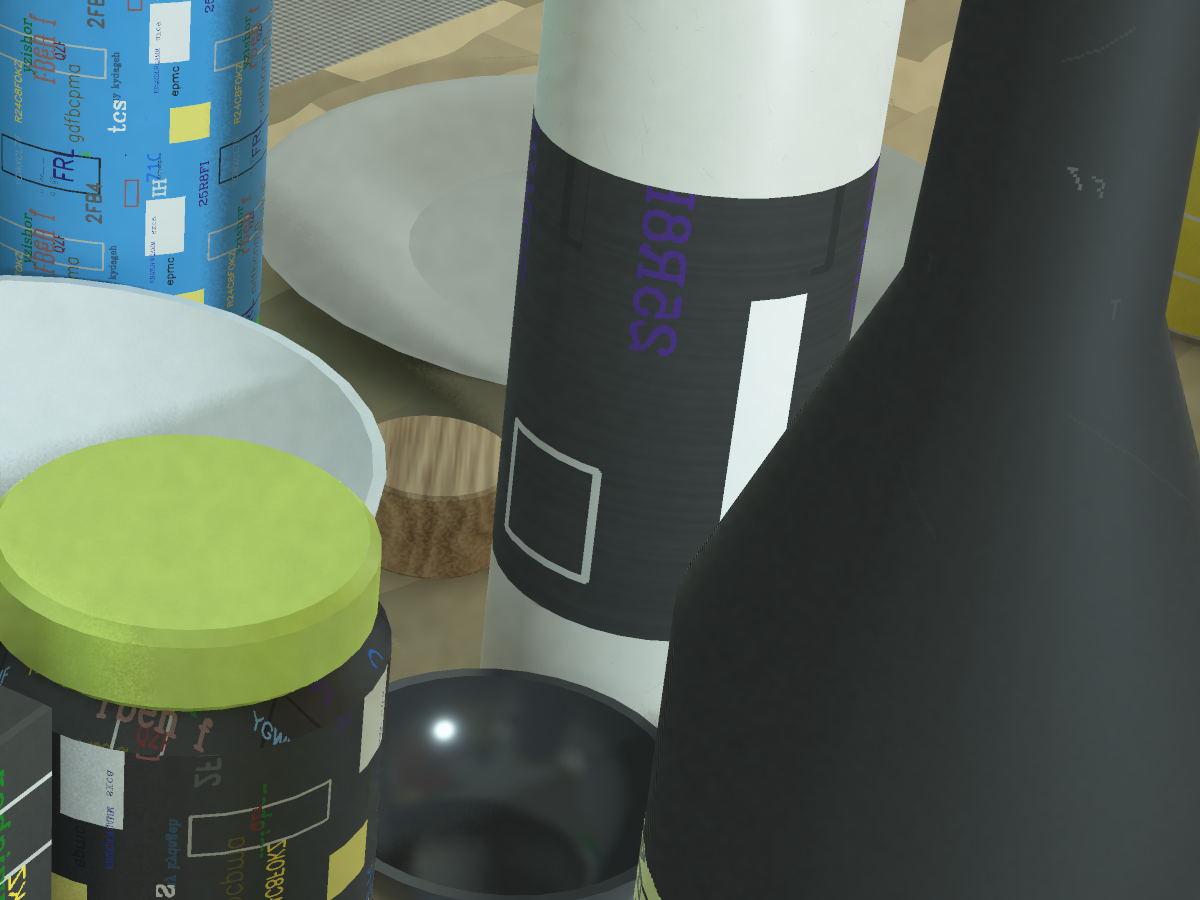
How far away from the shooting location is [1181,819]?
33.4 cm

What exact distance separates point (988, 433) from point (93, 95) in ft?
1.29

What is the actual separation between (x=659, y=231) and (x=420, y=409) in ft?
0.74

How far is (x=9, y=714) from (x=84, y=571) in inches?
1.50

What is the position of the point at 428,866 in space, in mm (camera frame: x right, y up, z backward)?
(-37, -91, -593)

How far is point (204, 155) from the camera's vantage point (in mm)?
680

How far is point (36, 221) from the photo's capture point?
0.68m

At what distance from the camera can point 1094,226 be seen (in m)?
0.31

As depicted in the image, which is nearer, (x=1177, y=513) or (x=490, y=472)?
(x=1177, y=513)

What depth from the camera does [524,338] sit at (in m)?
0.60

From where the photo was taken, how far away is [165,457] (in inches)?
17.84

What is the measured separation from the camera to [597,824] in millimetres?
607

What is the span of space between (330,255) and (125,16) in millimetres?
186

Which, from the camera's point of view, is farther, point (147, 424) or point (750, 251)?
point (147, 424)

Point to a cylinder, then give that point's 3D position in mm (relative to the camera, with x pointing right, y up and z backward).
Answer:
(437, 496), at (-41, -12, -689)

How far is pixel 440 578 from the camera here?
0.70 meters

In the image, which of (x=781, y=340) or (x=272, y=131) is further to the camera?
(x=272, y=131)

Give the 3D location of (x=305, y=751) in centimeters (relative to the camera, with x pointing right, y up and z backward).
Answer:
(-4.6, -4.7, -42.6)
